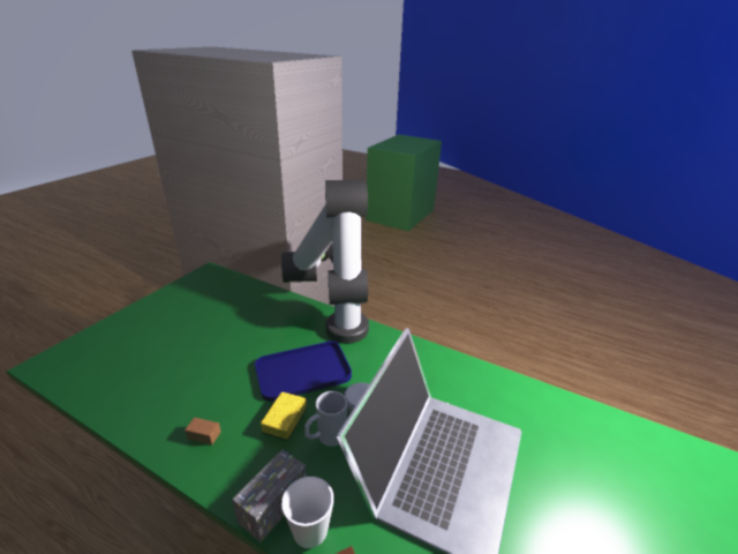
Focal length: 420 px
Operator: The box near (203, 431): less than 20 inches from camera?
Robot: No.
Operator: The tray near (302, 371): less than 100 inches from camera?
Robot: Yes.
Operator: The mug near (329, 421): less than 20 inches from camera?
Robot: No.
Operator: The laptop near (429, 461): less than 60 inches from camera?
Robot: Yes.
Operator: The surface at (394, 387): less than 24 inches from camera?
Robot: No.
